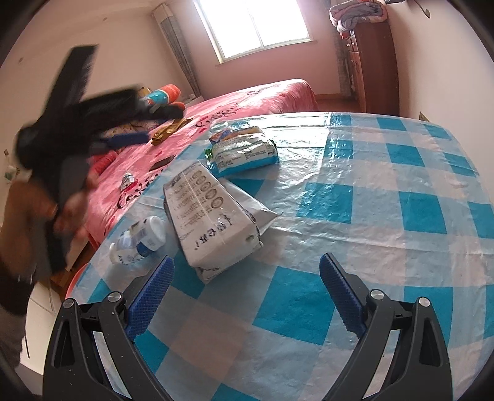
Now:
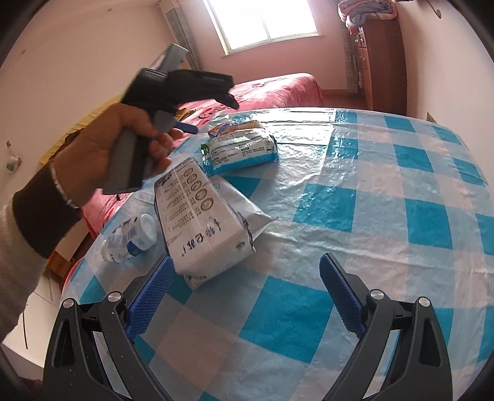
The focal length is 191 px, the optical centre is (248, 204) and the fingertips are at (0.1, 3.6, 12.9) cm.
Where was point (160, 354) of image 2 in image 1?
[174, 350]
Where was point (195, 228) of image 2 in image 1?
[206, 224]
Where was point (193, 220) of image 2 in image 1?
[204, 217]
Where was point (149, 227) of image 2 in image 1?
[158, 228]
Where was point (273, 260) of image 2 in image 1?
[280, 251]
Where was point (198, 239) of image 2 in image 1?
[210, 234]
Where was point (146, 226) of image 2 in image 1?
[155, 227]
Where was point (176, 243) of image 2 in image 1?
[189, 238]
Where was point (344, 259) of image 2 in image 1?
[346, 248]
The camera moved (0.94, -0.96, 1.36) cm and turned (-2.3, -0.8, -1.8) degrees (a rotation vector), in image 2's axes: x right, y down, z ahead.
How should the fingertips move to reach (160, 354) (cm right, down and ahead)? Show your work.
In image 1: (174, 350)
Lens distortion: too large to triangulate
Estimated depth ≈ 11.2 cm
Right of the camera ≈ -7.6 cm
Down from the camera ≈ 12.9 cm
From the fingertips = (right, down, depth) − fingertips = (-7.6, 12.9, 11.2) − (0.1, 3.6, 12.9) = (-7.7, 9.3, -1.7) cm
Between the fingers? no
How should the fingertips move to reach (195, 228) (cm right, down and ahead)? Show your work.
In image 1: (206, 224)
Lens distortion: too large to triangulate
Estimated depth ≈ 12.9 cm
Right of the camera = (x − centre x) × depth / focal length = (195 − 248) × 12.9 / 191 = -3.6 cm
Down from the camera = (y − centre y) × depth / focal length = (228 − 204) × 12.9 / 191 = 1.6 cm
From the fingertips = (right, down, depth) − fingertips = (-3.6, 1.6, 12.9) − (0.1, 3.6, 12.9) = (-3.7, -2.0, 0.0) cm
Between the fingers? no
